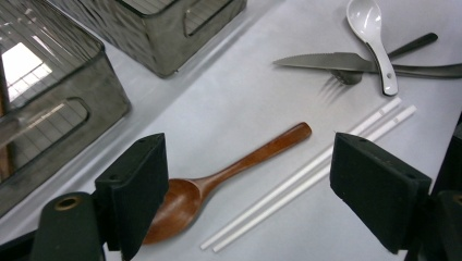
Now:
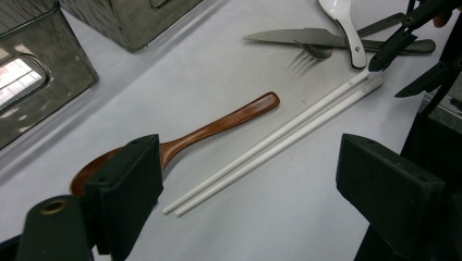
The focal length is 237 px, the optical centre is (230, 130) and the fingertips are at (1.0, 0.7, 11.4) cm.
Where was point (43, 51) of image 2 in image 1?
[88, 91]
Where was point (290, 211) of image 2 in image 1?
[324, 247]
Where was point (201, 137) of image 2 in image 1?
[235, 171]
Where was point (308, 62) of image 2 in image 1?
[338, 88]
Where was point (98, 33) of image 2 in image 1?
[128, 57]
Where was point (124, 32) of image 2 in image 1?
[158, 61]
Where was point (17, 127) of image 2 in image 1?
[58, 161]
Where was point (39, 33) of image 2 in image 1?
[87, 75]
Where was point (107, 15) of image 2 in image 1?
[142, 45]
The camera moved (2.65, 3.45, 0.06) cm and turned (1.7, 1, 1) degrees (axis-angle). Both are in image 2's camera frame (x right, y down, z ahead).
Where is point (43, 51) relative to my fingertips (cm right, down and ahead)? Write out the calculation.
In image 1: (88, 91)
Lens distortion: small
Corrected for the turn = (88, 91) rotated by (-1.7, -1, -1) degrees = (82, 100)
Parallax in y = 100 - 51 = 49 px
Pixels from centre = 100 - 130 = -30 px
Depth = (focal length * move down - pixels from centre * move ahead) / parallax = (237 * 3.45 - (-30) * 0.06) / 49 = (817.65 - (-1.8)) / 49 = 819.45 / 49 = 16.7 cm
Right of the camera: about -13.4 cm
Down from the camera: about -5.7 cm
Offset = (right, down, depth) - fingertips = (-13.4, -5.7, 16.7) - (1.0, 0.7, 11.4) = (-14.4, -6.4, 5.3) cm
Would closing now pinch that exact spot? no
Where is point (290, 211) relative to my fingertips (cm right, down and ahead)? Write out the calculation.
In image 1: (324, 247)
Lens distortion: small
Corrected for the turn = (324, 247) rotated by (-1.7, -1, -1) degrees = (323, 253)
Parallax in y = 253 - 211 = 42 px
Pixels from centre = 253 - 130 = 123 px
Depth = (focal length * move down - pixels from centre * move ahead) / parallax = (237 * 3.45 - 123 * 0.06) / 42 = (817.65 - 7.38) / 42 = 810.27 / 42 = 19.3 cm
Right of the camera = (x - centre x) * depth / focal length = (290 - 230) * 19.3 / 237 = 4.9 cm
Down from the camera = (y - centre y) * depth / focal length = (211 - 130) * 19.3 / 237 = 6.6 cm
Offset = (right, down, depth) - fingertips = (4.9, 6.6, 19.3) - (1.0, 0.7, 11.4) = (3.9, 5.9, 7.9) cm
Would closing now pinch that exact spot? no
